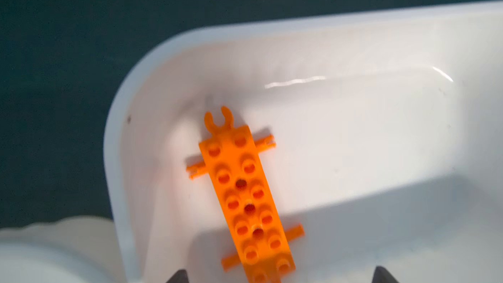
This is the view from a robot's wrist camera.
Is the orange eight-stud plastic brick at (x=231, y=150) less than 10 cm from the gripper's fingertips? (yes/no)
Yes.
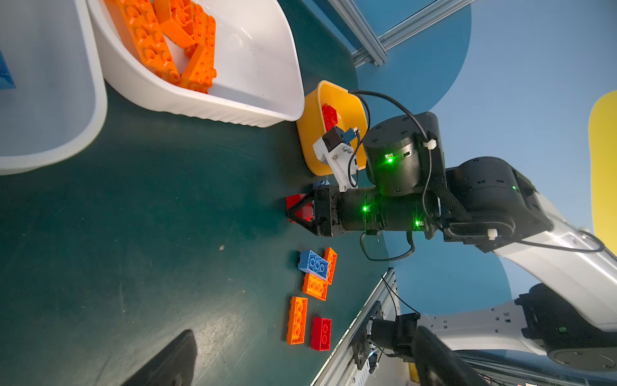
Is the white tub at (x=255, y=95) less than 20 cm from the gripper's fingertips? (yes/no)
No.
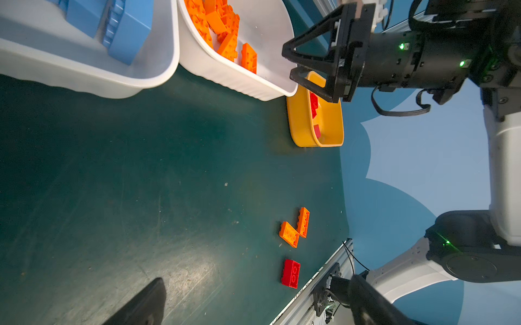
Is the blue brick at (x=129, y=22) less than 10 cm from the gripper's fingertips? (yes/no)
No.
